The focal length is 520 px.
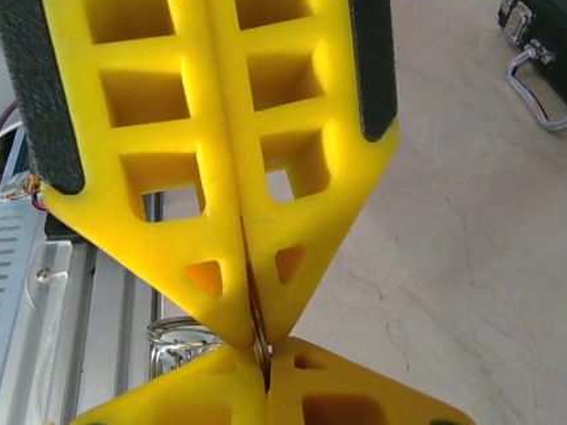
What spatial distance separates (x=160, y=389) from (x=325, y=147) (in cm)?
4.2

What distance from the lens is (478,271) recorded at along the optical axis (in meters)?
0.38

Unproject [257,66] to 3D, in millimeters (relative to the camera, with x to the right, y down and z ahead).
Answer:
(-4, -21, 71)

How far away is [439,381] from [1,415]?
0.859ft

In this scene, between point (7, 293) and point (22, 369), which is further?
point (7, 293)

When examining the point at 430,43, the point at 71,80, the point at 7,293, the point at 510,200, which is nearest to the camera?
the point at 71,80

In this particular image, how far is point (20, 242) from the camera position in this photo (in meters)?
0.38

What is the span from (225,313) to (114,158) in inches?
1.09

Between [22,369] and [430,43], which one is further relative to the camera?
[430,43]

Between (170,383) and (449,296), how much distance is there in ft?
1.05

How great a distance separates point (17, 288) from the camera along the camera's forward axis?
1.156 feet

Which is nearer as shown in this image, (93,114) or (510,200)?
(93,114)

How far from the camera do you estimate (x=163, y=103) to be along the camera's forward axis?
0.07 metres

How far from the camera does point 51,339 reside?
0.33 metres

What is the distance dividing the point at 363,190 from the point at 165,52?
0.114ft

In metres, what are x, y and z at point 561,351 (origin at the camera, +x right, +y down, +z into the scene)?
(0.178, 0.089, 0.345)

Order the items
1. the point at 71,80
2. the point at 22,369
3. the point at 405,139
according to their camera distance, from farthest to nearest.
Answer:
the point at 405,139, the point at 22,369, the point at 71,80

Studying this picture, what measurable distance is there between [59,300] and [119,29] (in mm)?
320

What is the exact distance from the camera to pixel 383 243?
39.3 centimetres

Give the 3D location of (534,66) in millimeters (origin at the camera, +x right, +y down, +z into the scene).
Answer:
(262, -154, 538)

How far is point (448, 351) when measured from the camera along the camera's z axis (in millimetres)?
341

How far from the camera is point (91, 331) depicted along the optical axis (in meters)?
0.34

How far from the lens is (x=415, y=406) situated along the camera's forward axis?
2.75 inches
